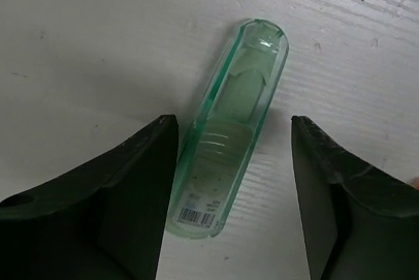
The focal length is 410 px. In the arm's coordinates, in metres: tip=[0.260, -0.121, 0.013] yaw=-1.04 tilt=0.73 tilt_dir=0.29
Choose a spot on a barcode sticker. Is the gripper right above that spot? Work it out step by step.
Barcode sticker: pixel (194, 215)
Spot straight below the gripper: (231, 124)
Gap right in the picture ≈ -0.014 m
Gap up in the picture ≈ -0.036 m
Picture right, in the arm's axes = (cos(yaw), sin(yaw)) = (cos(-1.04), sin(-1.04)) = (0.506, -0.862)
Picture up, in the arm's axes = (-sin(yaw), cos(yaw)) = (0.862, 0.506)
Move = gap right × picture right + gap up × picture up = -0.014 × (0.506, -0.862) + (-0.036) × (0.862, 0.506) = (-0.038, -0.006) m
Target = tip + move = (0.260, -0.121) + (-0.038, -0.006) = (0.222, -0.127) m
Length of the move = √((-0.038)² + (-0.006)²) = 0.038 m
Lined up (within 0.02 m)? 0.038 ≥ 0.02, so no
